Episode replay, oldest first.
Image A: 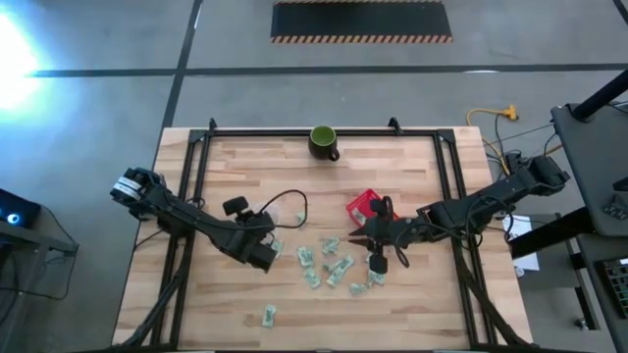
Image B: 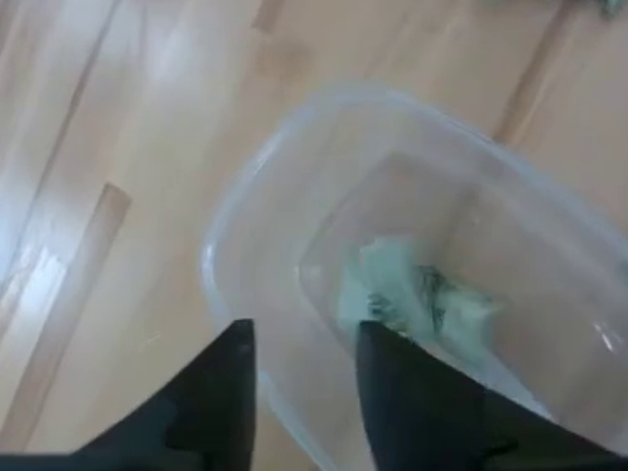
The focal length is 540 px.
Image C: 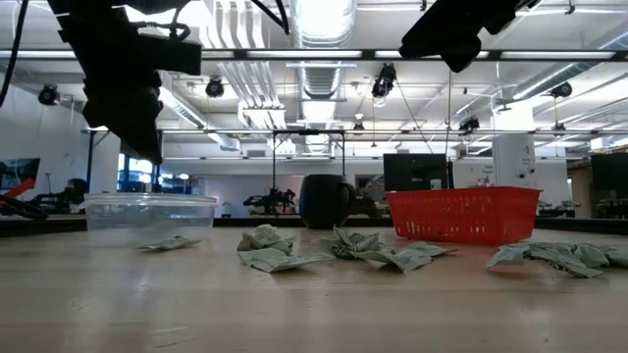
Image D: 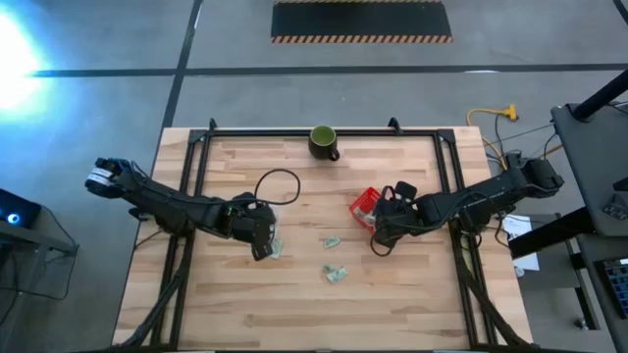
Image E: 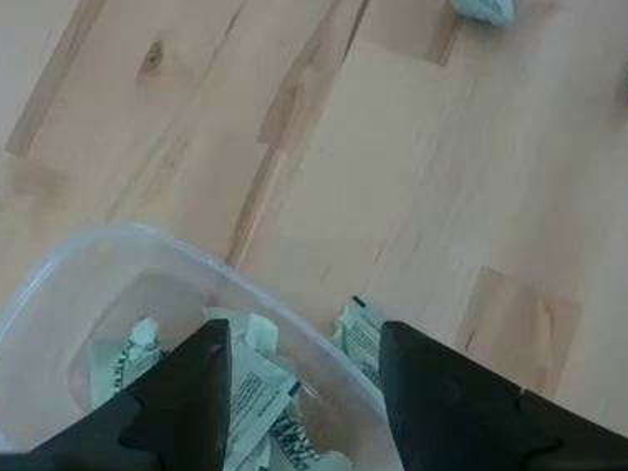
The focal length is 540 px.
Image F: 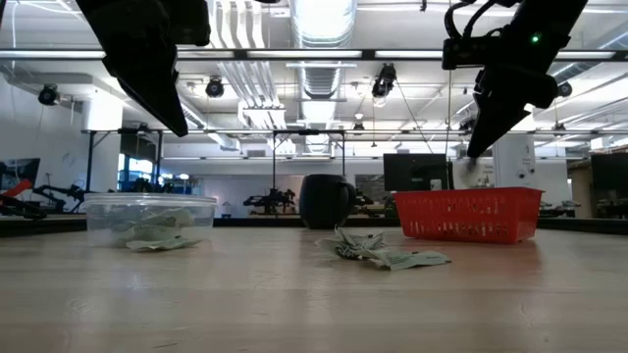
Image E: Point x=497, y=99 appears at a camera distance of 24.6 cm.
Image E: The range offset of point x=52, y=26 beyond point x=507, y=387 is 17.0 cm.
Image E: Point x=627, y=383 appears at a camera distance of 22.3 cm.
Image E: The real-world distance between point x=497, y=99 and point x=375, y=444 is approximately 15.6 cm.
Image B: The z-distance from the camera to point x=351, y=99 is 21.3 cm.
